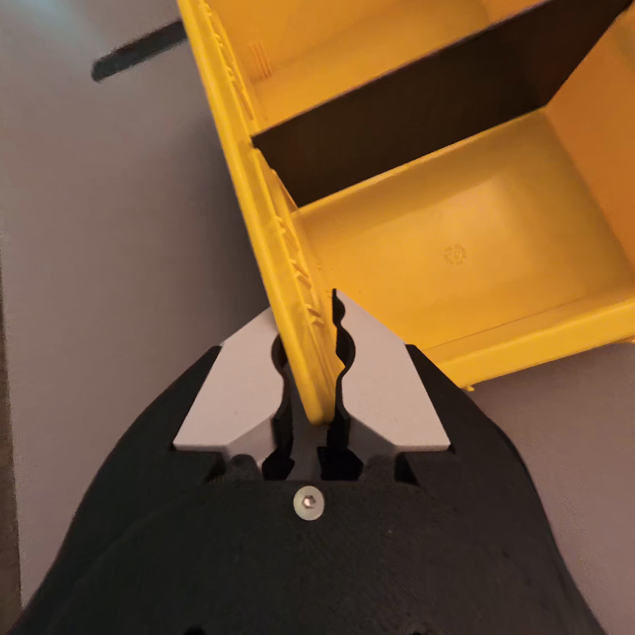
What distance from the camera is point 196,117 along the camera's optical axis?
0.789 ft

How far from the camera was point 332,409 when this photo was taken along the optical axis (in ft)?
0.36

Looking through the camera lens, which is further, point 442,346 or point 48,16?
point 48,16

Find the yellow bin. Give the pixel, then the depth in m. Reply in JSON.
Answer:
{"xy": [457, 247], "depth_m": 0.184}

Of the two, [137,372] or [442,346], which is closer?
[442,346]

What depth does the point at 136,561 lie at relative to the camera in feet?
0.14

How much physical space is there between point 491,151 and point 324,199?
120mm

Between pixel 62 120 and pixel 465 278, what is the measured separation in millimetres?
409

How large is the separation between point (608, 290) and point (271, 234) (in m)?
0.21

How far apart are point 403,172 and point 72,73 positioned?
357 mm

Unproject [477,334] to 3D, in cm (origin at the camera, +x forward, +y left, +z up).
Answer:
(17.5, -10.5, -1.1)

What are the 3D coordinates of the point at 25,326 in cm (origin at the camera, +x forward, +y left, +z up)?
(24.9, 27.3, -0.9)

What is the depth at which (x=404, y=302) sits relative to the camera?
18.7cm

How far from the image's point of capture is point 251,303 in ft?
0.69

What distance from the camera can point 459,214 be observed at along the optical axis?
18.6cm

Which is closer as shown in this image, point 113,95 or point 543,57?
point 543,57

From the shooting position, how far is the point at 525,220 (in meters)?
0.18

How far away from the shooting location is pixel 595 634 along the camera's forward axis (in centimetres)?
3.9
